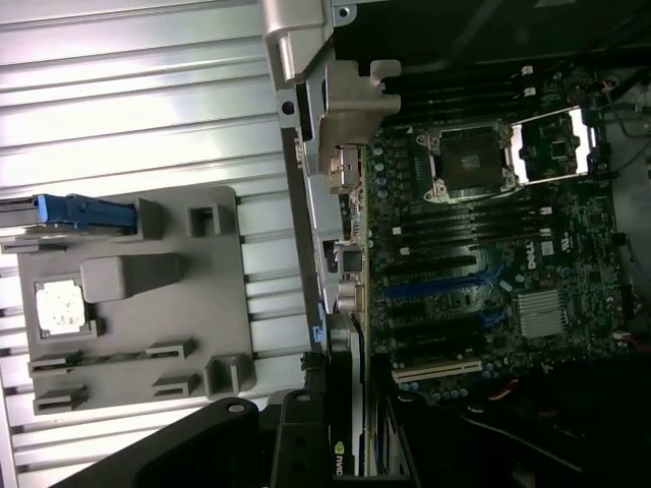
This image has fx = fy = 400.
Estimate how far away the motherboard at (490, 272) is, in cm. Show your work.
Actual size ~ 25.8 cm
Edges: (471, 119), (503, 377)
Size in the image = sqrt((503 - 471)**2 + (377 - 119)**2) = 260 px
Distance from the camera = focal length * actual size / size in the image = 400 * 25.8 / 260 = 39.7 cm
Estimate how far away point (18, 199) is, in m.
0.25
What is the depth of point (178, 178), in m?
0.40
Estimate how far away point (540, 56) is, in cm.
38.3
